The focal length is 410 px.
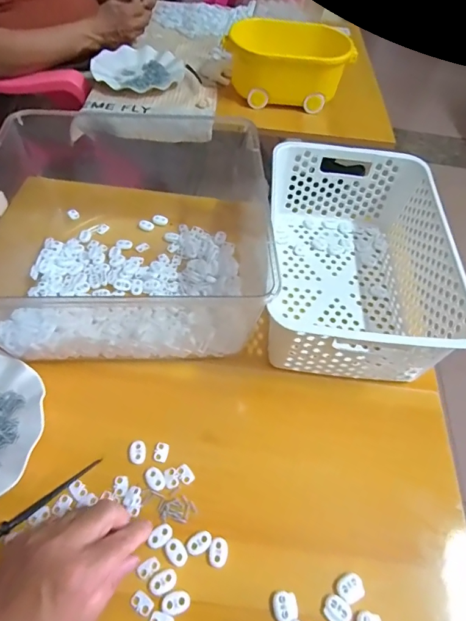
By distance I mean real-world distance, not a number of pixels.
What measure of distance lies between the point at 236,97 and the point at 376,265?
19.44 inches

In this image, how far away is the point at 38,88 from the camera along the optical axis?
2.845ft

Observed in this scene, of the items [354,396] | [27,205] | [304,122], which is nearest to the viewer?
[354,396]

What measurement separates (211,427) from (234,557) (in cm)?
12.5

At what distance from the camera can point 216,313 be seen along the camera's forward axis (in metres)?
0.472

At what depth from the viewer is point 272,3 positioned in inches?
40.98

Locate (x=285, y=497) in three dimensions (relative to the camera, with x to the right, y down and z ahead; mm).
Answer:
(56, 197, 433)

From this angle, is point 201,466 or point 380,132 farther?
point 380,132

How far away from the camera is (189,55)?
0.915 metres

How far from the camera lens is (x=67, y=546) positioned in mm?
301

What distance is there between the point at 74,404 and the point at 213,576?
222mm

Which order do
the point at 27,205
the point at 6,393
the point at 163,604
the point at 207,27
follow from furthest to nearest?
the point at 207,27
the point at 27,205
the point at 6,393
the point at 163,604

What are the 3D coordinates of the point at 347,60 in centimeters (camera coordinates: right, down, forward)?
(21.6, -47.2, 77.5)

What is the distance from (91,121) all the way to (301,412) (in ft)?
2.185

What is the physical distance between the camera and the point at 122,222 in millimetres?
598

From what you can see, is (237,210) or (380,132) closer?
(237,210)

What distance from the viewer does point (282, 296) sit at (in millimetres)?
541

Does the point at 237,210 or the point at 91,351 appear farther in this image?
the point at 237,210

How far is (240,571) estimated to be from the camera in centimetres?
38.5

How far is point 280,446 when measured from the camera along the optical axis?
45.6cm

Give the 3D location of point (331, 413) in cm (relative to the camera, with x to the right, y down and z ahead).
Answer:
(11.2, 11.8, 46.7)

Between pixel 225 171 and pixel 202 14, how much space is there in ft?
1.490

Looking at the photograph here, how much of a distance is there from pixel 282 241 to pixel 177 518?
1.267 ft
